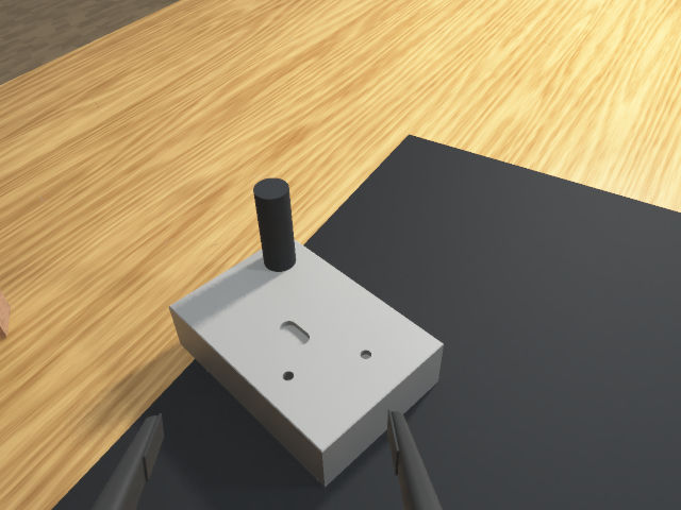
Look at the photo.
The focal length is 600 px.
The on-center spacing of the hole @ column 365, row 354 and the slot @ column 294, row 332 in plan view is 1.5 inches.
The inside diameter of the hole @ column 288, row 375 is 0.2 inches.
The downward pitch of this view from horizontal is 43 degrees.
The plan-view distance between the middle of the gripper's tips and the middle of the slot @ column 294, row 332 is 4.1 inches.
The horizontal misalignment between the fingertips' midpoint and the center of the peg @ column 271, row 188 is 6.2 inches.
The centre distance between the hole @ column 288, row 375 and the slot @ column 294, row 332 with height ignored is 1.0 inches.
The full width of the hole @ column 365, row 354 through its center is 0.2 inches.
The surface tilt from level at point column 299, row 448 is 90 degrees.
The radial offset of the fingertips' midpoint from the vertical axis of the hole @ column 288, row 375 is 3.1 inches.
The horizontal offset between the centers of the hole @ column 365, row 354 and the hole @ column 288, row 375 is 1.5 inches.
